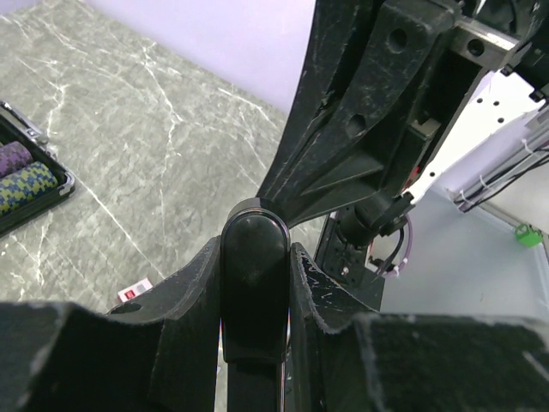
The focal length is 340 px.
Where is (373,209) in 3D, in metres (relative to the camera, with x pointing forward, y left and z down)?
(0.491, -0.146, 0.001)

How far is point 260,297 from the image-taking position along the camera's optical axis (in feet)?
0.281

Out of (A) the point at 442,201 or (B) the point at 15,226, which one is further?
(A) the point at 442,201

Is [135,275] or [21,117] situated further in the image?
[21,117]

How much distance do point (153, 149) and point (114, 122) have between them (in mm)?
83

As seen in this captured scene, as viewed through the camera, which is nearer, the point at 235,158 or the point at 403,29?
the point at 403,29

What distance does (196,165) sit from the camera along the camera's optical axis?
57.1 cm

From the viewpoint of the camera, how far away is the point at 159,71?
0.677 m

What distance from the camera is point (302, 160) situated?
148mm

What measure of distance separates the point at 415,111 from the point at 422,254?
0.567 metres

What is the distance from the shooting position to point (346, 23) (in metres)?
0.121

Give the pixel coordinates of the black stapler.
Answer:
[255, 318]

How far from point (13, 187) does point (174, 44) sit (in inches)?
19.97

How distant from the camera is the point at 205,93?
2.261 feet

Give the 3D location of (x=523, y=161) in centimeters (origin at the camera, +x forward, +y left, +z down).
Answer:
(65.0, -49.0, -9.1)

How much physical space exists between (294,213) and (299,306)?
9.1 centimetres

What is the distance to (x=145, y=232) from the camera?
469mm

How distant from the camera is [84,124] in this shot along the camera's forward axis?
0.538 m
